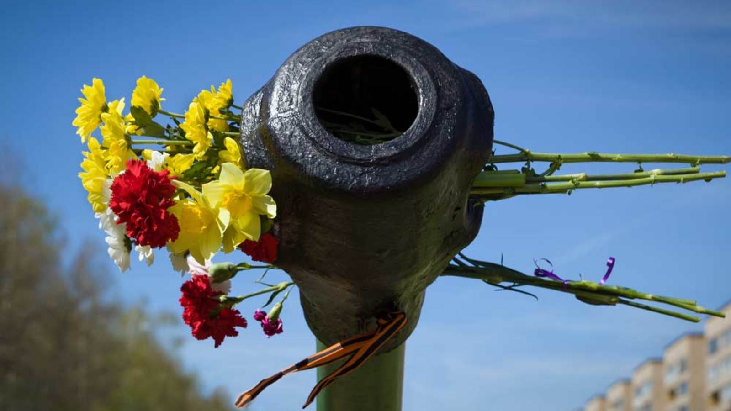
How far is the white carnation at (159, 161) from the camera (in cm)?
221.3
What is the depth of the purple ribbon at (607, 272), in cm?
278.9
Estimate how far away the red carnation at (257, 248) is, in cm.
200.2
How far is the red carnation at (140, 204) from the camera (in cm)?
209.2
